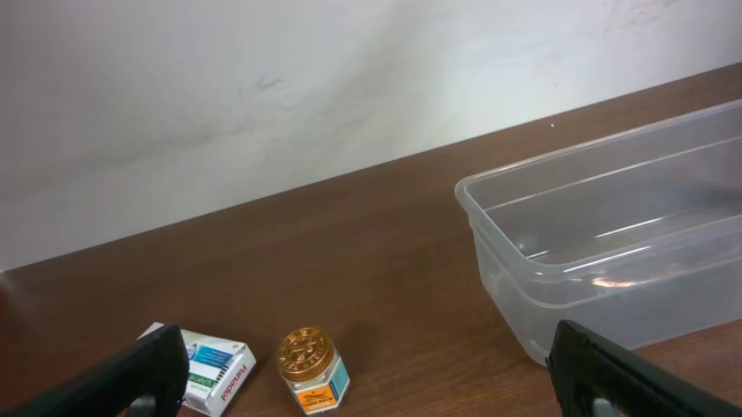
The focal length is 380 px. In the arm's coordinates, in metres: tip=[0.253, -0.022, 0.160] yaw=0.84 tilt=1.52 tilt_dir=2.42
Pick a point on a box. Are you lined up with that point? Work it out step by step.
Box: pixel (220, 357)
Spot straight below the gripper: below the picture
Gap right in the picture ≈ -0.157 m
Gap up in the picture ≈ 0.138 m
Picture right, in the arm's axes = (cos(yaw), sin(yaw)) = (cos(0.84), sin(0.84)) = (0.667, 0.745)
Picture up, in the arm's axes = (-sin(yaw), cos(yaw)) = (-0.745, 0.667)
Move = gap right · picture right + gap up · picture up = -0.157 · (0.667, 0.745) + 0.138 · (-0.745, 0.667) = (-0.208, -0.025) m
Target = tip + move = (0.253, -0.022) + (-0.208, -0.025) = (0.045, -0.047) m
Length of the move = √((-0.208)² + (-0.025)²) = 0.209 m
Lined up (within 0.02 m)? 0.209 ≥ 0.02, so no
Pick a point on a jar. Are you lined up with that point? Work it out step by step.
Jar: pixel (310, 360)
Spot straight below the gripper: below the picture
Gap right in the picture ≈ -0.071 m
Gap up in the picture ≈ 0.104 m
Picture right, in the arm's axes = (cos(yaw), sin(yaw)) = (cos(0.84), sin(0.84)) = (0.667, 0.745)
Picture up, in the arm's axes = (-sin(yaw), cos(yaw)) = (-0.745, 0.667)
Move = gap right · picture right + gap up · picture up = -0.071 · (0.667, 0.745) + 0.104 · (-0.745, 0.667) = (-0.125, 0.016) m
Target = tip + move = (0.253, -0.022) + (-0.125, 0.016) = (0.128, -0.006) m
Length of the move = √((-0.125)² + 0.016²) = 0.126 m
Lined up (within 0.02 m)? 0.126 ≥ 0.02, so no
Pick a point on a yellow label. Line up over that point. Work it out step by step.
Yellow label: pixel (315, 399)
Spot straight below the gripper: below the picture
Gap right in the picture ≈ -0.075 m
Gap up in the picture ≈ 0.098 m
Picture right, in the arm's axes = (cos(yaw), sin(yaw)) = (cos(0.84), sin(0.84)) = (0.667, 0.745)
Picture up, in the arm's axes = (-sin(yaw), cos(yaw)) = (-0.745, 0.667)
Move = gap right · picture right + gap up · picture up = -0.075 · (0.667, 0.745) + 0.098 · (-0.745, 0.667) = (-0.123, 0.009) m
Target = tip + move = (0.253, -0.022) + (-0.123, 0.009) = (0.130, -0.013) m
Length of the move = √((-0.123)² + 0.009²) = 0.123 m
Lined up already (within 0.02 m)? 0.123 ≥ 0.02, so no
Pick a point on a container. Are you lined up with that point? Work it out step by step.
Container: pixel (606, 219)
Spot straight below the gripper: below the picture
Gap right in the picture ≈ 0.190 m
Gap up in the picture ≈ 0.233 m
Picture right, in the arm's axes = (cos(yaw), sin(yaw)) = (cos(0.84), sin(0.84)) = (0.667, 0.745)
Picture up, in the arm's axes = (-sin(yaw), cos(yaw)) = (-0.745, 0.667)
Move = gap right · picture right + gap up · picture up = 0.190 · (0.667, 0.745) + 0.233 · (-0.745, 0.667) = (-0.047, 0.297) m
Target = tip + move = (0.253, -0.022) + (-0.047, 0.297) = (0.206, 0.275) m
Length of the move = √((-0.047)² + 0.297²) = 0.301 m
Lined up (within 0.02 m)? 0.301 ≥ 0.02, so no
